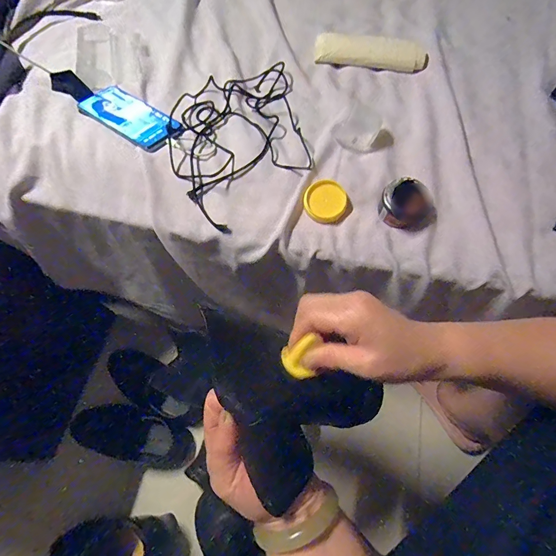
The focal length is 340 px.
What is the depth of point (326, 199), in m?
0.44
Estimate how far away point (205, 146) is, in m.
0.48
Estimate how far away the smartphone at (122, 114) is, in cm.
51.6
